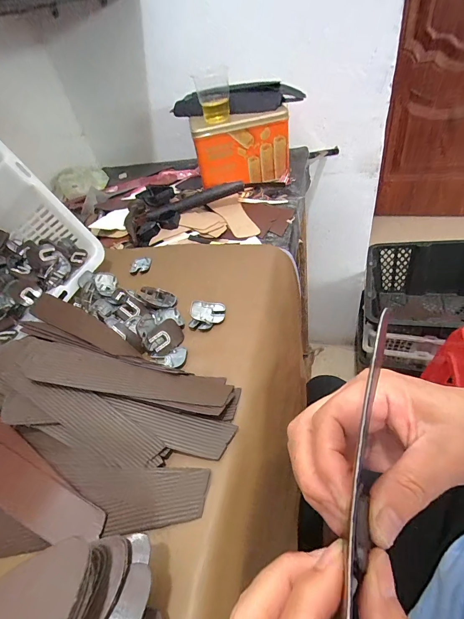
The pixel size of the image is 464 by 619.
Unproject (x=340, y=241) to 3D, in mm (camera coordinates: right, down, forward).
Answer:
(348, -217, 1003)

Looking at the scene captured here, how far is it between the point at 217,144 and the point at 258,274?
0.288 metres

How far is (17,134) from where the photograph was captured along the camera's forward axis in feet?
2.860

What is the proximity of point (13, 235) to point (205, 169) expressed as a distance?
0.365 m

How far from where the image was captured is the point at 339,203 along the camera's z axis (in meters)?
0.907

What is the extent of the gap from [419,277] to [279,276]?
87.5 centimetres

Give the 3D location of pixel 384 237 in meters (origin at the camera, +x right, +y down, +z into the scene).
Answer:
(0.993, -0.466, 2.027)

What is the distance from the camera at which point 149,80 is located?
834 mm

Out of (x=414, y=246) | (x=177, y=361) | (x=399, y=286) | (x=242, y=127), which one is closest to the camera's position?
(x=177, y=361)

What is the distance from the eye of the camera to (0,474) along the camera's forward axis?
0.813ft

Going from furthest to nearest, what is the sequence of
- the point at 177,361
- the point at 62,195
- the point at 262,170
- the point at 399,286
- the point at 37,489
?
the point at 399,286 > the point at 62,195 > the point at 262,170 > the point at 177,361 > the point at 37,489

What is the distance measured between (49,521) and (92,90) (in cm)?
93.3

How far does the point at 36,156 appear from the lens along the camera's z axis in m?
0.914

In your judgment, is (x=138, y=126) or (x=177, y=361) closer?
(x=177, y=361)

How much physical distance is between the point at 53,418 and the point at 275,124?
57.5cm

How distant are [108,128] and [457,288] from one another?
123.8 cm

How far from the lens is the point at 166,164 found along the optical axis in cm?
86.7

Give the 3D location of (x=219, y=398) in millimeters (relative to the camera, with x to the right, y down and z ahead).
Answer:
(-11, 78, 274)

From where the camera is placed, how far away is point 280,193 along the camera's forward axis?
2.056 feet

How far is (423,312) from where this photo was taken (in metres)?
1.091

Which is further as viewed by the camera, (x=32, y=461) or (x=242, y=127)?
(x=242, y=127)

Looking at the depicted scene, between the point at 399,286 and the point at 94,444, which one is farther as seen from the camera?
the point at 399,286

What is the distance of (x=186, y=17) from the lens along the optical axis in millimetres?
587
